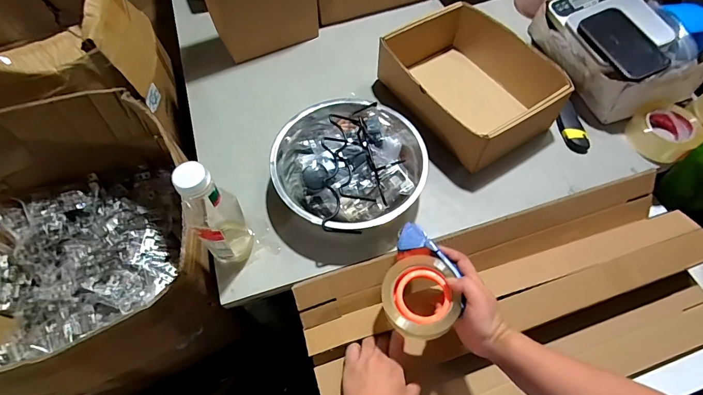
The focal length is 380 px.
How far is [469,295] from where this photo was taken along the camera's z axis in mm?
468

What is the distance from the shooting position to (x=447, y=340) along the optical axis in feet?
1.947

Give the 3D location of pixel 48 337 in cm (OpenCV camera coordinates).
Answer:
(-55.2, 25.5, 69.7)

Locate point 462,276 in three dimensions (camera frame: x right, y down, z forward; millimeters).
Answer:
(139, 100, 480)

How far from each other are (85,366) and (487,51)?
88.5 centimetres

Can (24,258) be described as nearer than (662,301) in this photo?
No

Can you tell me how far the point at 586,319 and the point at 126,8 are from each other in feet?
3.715

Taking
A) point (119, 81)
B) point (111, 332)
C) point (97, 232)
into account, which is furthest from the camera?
point (97, 232)

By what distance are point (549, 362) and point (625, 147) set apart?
20.01 inches

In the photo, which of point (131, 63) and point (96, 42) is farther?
point (131, 63)

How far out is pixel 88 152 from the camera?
83.3cm

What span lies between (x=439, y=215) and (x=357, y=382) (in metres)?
0.295

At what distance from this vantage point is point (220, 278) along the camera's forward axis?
0.588 m

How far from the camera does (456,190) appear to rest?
0.667 metres

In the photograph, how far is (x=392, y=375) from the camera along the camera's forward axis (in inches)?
19.68

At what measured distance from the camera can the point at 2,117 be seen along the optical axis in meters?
0.666

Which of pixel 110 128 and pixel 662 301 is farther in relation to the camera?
pixel 110 128

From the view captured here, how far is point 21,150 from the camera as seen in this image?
2.437 ft

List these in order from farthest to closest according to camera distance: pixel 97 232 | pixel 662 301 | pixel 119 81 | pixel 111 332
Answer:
pixel 97 232 > pixel 119 81 > pixel 662 301 > pixel 111 332

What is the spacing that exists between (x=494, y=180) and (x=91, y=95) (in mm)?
755

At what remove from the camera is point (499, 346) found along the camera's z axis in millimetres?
446

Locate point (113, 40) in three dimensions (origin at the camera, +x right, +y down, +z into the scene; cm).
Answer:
(-46.2, -30.4, 74.1)

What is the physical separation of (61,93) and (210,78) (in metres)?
0.263
